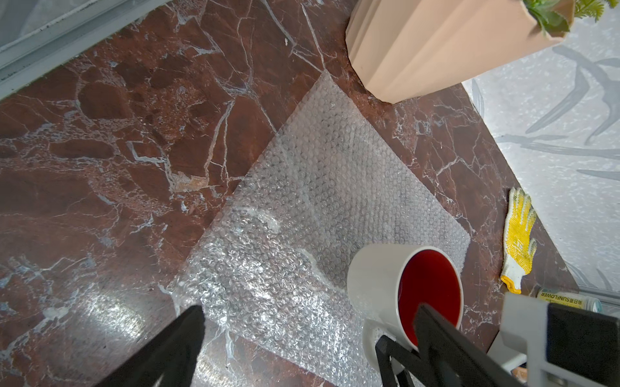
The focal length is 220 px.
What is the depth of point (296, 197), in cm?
27.0
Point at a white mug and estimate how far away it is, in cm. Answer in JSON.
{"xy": [377, 265], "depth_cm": 21.1}
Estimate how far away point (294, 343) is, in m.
0.25
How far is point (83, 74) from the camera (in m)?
0.19
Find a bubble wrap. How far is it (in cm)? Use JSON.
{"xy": [328, 195], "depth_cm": 29.0}
